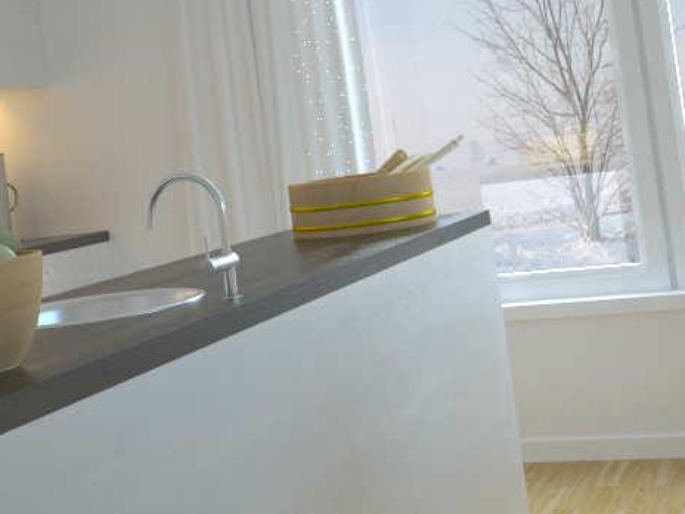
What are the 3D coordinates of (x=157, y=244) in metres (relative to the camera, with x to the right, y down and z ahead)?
(-0.72, -0.05, 5.10)

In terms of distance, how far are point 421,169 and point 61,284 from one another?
1959 millimetres

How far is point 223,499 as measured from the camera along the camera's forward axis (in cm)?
197

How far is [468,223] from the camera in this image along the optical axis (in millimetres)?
3363

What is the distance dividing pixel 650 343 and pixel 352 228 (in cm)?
164

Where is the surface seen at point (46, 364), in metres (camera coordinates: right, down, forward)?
(-0.38, 0.13, 1.69)

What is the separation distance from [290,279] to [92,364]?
29.1 inches

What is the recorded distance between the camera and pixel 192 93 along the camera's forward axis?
491 centimetres

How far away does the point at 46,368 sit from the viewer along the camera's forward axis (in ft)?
5.41

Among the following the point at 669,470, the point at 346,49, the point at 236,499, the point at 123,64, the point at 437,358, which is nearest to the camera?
the point at 236,499

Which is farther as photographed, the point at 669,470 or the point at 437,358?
the point at 669,470

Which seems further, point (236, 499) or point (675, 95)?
point (675, 95)

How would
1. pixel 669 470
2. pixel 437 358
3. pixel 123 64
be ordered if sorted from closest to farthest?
pixel 437 358
pixel 669 470
pixel 123 64

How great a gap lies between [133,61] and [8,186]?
0.77 meters

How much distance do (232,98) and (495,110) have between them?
98 centimetres

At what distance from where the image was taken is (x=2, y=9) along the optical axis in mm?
4922

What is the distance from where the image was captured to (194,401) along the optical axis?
1.90 m

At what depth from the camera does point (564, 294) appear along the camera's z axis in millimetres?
4633

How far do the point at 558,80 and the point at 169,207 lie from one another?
5.16 ft

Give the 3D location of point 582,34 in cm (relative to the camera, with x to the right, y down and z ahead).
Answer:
(84, -77, 452)

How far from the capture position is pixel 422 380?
2.89m

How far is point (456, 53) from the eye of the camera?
4687 mm
